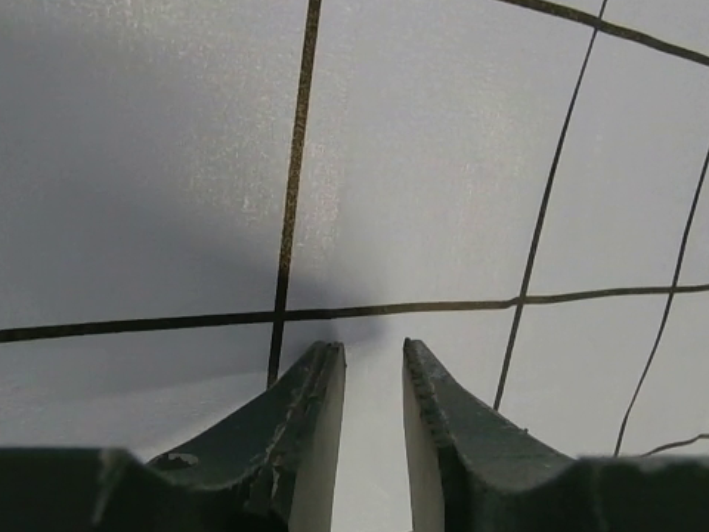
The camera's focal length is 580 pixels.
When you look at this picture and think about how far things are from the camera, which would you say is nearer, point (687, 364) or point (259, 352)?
Point (259, 352)
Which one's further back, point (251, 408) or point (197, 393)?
Point (197, 393)
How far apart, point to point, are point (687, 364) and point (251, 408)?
228 mm
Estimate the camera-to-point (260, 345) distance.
141 mm
